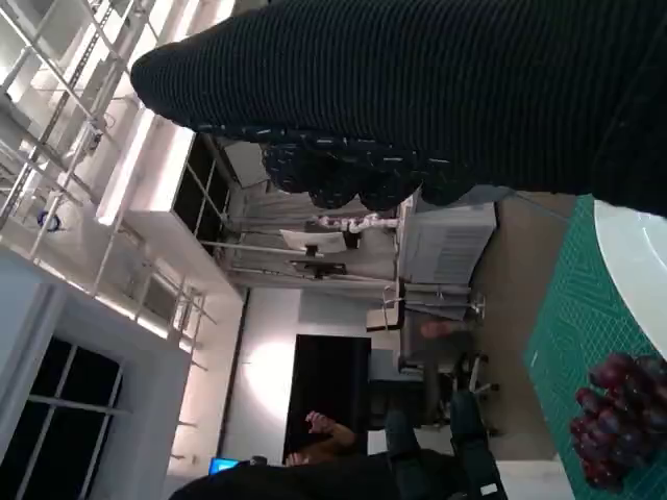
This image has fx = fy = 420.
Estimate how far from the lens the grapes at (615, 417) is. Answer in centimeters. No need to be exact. 34 centimeters.
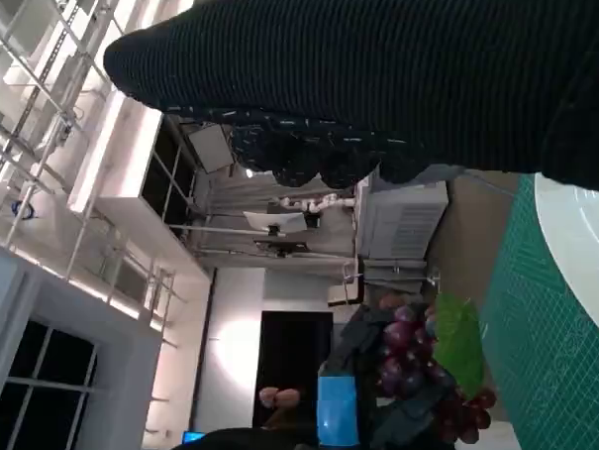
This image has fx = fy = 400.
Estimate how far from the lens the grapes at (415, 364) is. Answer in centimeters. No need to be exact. 30 centimeters.
